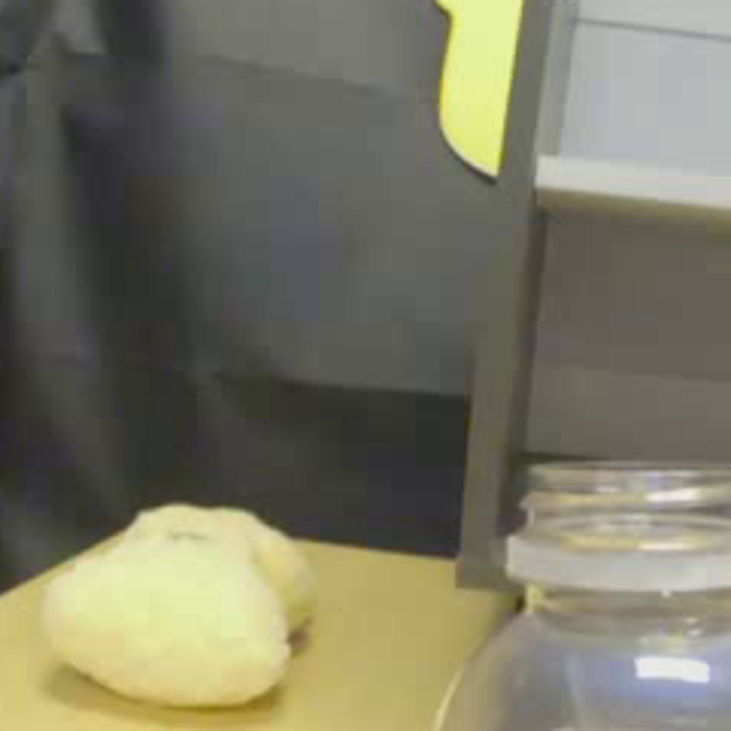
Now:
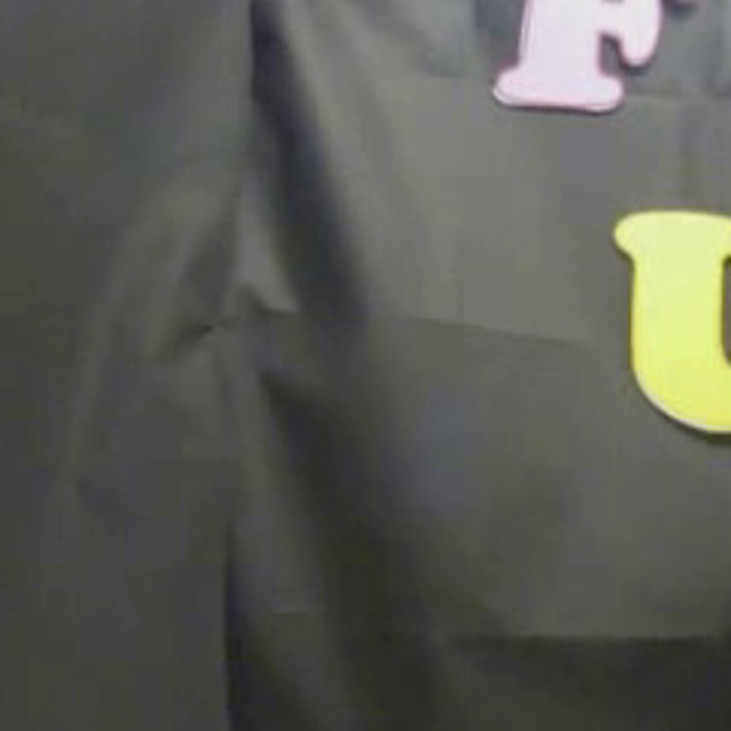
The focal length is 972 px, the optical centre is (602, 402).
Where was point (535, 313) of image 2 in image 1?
[342, 62]
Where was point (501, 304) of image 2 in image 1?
[309, 53]
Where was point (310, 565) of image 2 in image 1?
[90, 310]
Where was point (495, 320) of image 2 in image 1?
[300, 65]
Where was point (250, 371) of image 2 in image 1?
[49, 108]
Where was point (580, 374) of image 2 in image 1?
[382, 120]
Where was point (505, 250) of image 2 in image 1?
[321, 5]
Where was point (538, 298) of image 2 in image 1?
[348, 49]
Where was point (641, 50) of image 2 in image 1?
out of view
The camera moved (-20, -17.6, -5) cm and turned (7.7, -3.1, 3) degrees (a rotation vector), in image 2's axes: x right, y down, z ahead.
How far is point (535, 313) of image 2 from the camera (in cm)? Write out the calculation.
In image 1: (342, 62)
Lens distortion: too large to triangulate
Depth ≈ 121.5 cm
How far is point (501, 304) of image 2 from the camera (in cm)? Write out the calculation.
In image 1: (309, 53)
Lens distortion: too large to triangulate
Depth ≈ 121.2 cm
